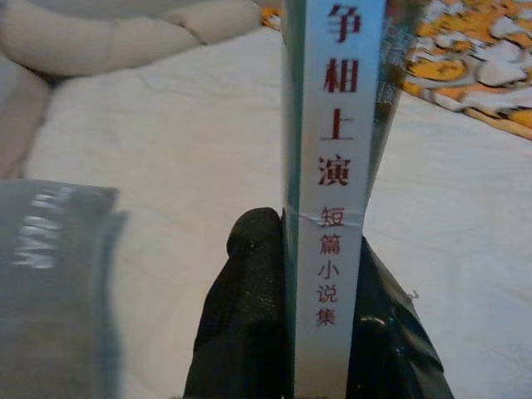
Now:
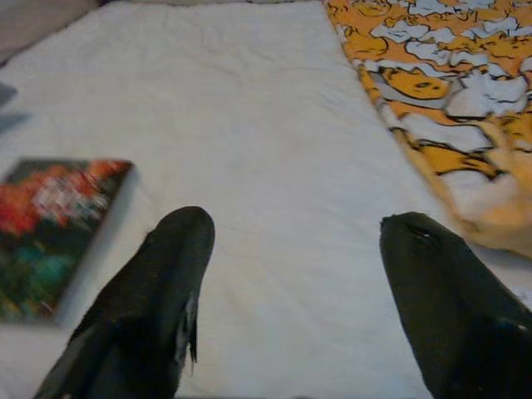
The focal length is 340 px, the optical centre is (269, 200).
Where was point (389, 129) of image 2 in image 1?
[457, 111]
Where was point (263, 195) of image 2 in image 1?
[430, 201]
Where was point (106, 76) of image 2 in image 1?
[152, 151]
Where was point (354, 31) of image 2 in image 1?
hidden
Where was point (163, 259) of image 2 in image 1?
on the gripper
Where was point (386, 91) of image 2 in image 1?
[422, 82]
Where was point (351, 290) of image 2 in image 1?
out of view
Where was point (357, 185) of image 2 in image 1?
[488, 164]
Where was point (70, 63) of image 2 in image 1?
[96, 152]
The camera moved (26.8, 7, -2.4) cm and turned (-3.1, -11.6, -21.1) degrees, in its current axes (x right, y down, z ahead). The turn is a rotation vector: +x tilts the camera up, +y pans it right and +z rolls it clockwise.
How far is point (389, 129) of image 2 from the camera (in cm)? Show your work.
In image 1: (457, 111)
Lens distortion: small
Corrected for the turn = (457, 111) rotated by (3.1, 11.6, 21.1) degrees = (590, 176)
Parallax in x = 590 − 389 = 201 px
Pixels from centre = 590 − 269 = 321 px
Depth = (focal length × move right − pixels from centre × move ahead) / parallax = (340 × 26.8 − 321 × (-2.4)) / 201 = (9112 − (-770.4)) / 201 = 9882.4 / 201 = 49.2 cm
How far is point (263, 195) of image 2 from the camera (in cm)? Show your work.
In image 1: (430, 201)
Lens distortion: small
Corrected for the turn = (430, 201) rotated by (3.1, 11.6, 21.1) degrees = (512, 261)
Parallax in x = 512 − 263 = 249 px
Pixels from centre = 512 − 269 = 243 px
Depth = (focal length × move right − pixels from centre × move ahead) / parallax = (340 × 26.8 − 243 × (-2.4)) / 249 = (9112 − (-583.2)) / 249 = 9695.2 / 249 = 38.9 cm
